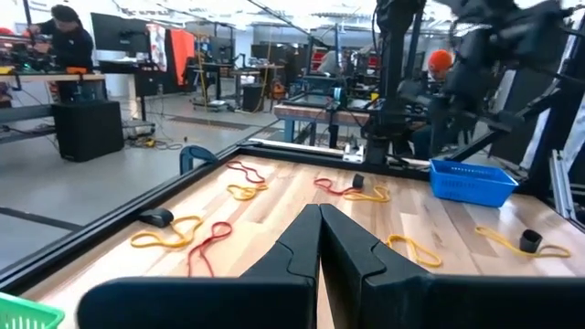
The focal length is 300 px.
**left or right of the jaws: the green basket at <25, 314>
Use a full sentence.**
To reach the green basket at <25, 314>, the hand has to go left.

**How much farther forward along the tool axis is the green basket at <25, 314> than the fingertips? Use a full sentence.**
Moving straight along its axis, the tool tip reaches the level of the green basket at <25, 314> after 2.9 inches.

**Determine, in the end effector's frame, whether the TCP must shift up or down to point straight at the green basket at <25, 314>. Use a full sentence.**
In gripper coordinates, pointing straight at the green basket at <25, 314> requires the gripper to move down.

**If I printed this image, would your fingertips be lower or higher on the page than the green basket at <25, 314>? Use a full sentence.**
The fingertips are higher in the image.

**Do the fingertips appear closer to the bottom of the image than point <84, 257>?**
No.

